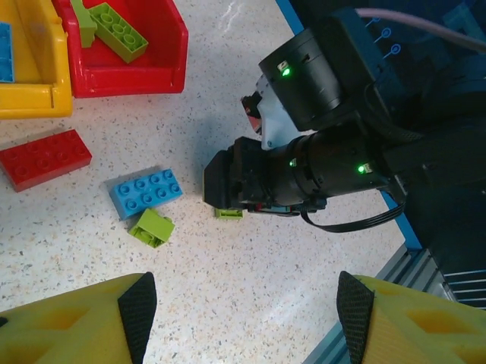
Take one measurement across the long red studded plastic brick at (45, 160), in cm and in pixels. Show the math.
Physical size ≈ 3.5 cm
Edges: (38, 140), (53, 178)
Size in the image = √((53 - 38)² + (178 - 140)²) = 41 px
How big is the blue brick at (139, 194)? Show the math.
Physical size ≈ 6.4 cm
Edges: (115, 204), (175, 180)
Size in the image = √((175 - 115)² + (204 - 180)²) = 65 px
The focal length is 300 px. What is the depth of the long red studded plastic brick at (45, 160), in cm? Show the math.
Distance from the camera = focal length · physical size / size in the image = 300 · 3.5 / 41 = 25.6 cm
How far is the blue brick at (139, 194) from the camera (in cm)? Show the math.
Distance from the camera = focal length · physical size / size in the image = 300 · 6.4 / 65 = 29.5 cm
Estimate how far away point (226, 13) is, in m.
0.510
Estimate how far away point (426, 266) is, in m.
0.576
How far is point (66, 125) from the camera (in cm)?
28.9
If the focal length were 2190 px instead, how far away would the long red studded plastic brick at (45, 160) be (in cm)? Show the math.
Distance from the camera = focal length · physical size / size in the image = 2190 · 3.5 / 41 = 187.0 cm
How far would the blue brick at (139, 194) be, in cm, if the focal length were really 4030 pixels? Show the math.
Distance from the camera = focal length · physical size / size in the image = 4030 · 6.4 / 65 = 396.8 cm
